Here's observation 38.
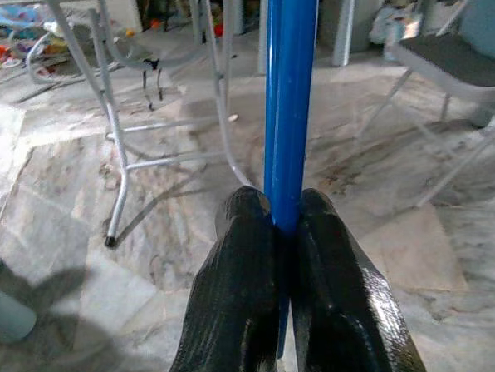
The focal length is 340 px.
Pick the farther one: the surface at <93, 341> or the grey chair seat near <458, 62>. For the surface at <93, 341> versus the grey chair seat near <458, 62>, the deeper object is the grey chair seat near <458, 62>.
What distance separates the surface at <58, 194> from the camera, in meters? Measured from the camera, the surface at <58, 194> is 1.133 m away.
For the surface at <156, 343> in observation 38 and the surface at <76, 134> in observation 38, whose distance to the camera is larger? Comparing the surface at <156, 343> in observation 38 with the surface at <76, 134> in observation 38, the object at greater depth is the surface at <76, 134> in observation 38.
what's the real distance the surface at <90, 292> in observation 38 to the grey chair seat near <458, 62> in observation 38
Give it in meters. From the surface at <90, 292> in observation 38 to the grey chair seat near <458, 62> in observation 38 it is 1.180 m.
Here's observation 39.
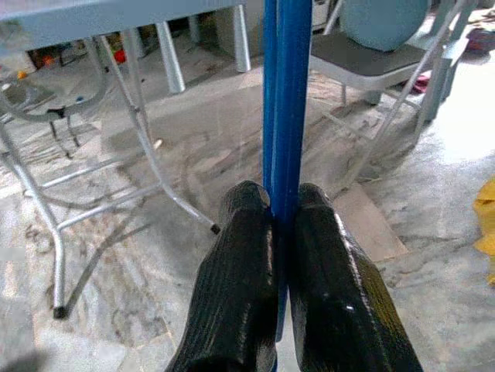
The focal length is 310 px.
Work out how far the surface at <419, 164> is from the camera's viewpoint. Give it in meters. The distance between the lens and the surface at <419, 164> is 1.193 m.
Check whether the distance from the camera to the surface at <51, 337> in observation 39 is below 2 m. yes
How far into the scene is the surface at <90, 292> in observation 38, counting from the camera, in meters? Looking through the camera, the surface at <90, 292> in observation 38 is about 0.880 m away.
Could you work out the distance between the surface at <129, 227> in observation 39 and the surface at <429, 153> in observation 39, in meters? Measured point to point, the surface at <129, 227> in observation 39 and the surface at <429, 153> in observation 39 are 1.152 m apart.
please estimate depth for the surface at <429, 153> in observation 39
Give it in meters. Along the camera's viewing axis, the surface at <429, 153> in observation 39 is 1.234 m out.
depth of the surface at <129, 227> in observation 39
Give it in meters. The distance between the camera and the surface at <129, 227> in observation 39 comes out to 1.024 m.
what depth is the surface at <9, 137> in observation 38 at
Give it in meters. The range from the camera to the surface at <9, 137> in observation 38 is 1.364 m.
